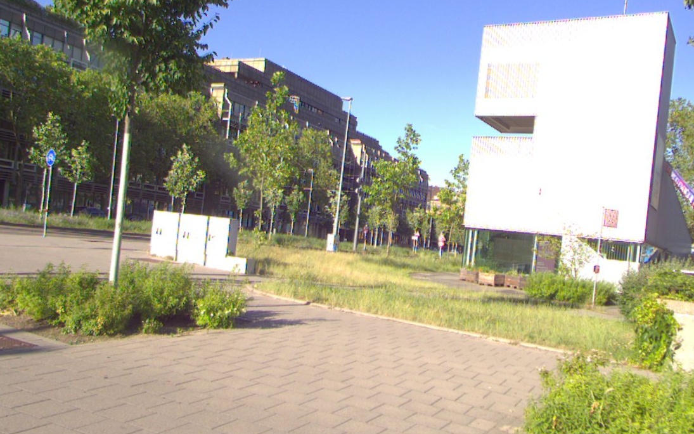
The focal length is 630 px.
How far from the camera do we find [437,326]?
982cm

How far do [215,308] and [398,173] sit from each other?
2900 cm

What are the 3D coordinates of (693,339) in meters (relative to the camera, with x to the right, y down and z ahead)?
(4.44, 1.50, 7.74)

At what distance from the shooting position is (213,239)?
721 inches

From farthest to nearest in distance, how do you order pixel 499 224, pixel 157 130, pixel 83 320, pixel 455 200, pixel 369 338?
pixel 157 130, pixel 455 200, pixel 499 224, pixel 369 338, pixel 83 320

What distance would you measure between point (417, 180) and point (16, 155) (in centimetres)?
5102

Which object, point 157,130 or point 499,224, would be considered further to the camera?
point 157,130

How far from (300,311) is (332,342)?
8.50 ft

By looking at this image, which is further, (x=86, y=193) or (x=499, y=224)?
(x=86, y=193)

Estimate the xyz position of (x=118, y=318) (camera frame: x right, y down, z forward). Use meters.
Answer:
(-2.44, 1.05, 6.81)

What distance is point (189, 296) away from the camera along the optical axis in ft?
26.0

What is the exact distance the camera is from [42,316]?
7146 millimetres

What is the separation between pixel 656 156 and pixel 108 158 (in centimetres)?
5577

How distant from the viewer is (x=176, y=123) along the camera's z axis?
247 ft

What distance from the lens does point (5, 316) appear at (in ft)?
24.7

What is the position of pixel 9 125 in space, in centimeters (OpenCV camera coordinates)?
(-3590, -923, 6924)

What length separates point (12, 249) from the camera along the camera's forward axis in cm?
1762

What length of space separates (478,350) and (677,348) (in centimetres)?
254

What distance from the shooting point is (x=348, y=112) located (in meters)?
35.3

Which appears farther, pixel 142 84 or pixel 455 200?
pixel 455 200

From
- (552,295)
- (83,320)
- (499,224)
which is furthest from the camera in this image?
(499,224)

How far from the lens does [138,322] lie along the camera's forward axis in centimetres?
762

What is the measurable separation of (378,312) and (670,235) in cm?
3611
